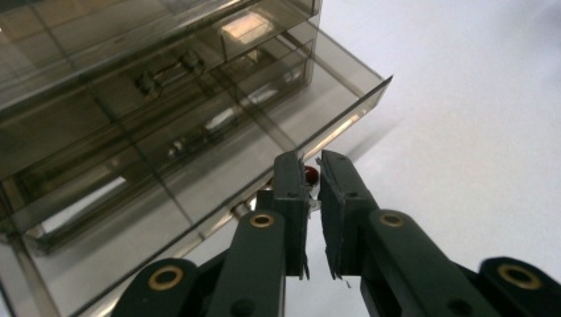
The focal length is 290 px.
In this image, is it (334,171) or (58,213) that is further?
(58,213)

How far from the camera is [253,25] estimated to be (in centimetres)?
16.9

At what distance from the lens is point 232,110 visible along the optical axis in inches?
8.31

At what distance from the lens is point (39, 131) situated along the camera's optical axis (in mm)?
128

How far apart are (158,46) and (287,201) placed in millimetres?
105

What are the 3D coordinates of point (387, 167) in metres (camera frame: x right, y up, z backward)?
(0.082, -0.006, -0.222)

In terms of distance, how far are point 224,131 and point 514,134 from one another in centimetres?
24.1

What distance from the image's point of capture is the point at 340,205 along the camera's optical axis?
0.08 meters

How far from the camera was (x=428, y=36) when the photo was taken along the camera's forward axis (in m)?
0.30

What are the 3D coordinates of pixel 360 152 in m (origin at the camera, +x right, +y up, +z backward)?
(0.063, 0.005, -0.228)

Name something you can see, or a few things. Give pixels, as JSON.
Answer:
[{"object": "smoky transparent plastic drawer", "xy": [218, 159]}]

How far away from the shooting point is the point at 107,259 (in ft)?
0.60

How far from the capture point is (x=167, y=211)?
200 millimetres

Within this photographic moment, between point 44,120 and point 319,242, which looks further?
point 319,242

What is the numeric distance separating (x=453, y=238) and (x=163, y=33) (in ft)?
0.70

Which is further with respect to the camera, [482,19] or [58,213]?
[482,19]

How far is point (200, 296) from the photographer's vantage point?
6.0 centimetres

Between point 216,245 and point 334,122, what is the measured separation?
0.360 feet
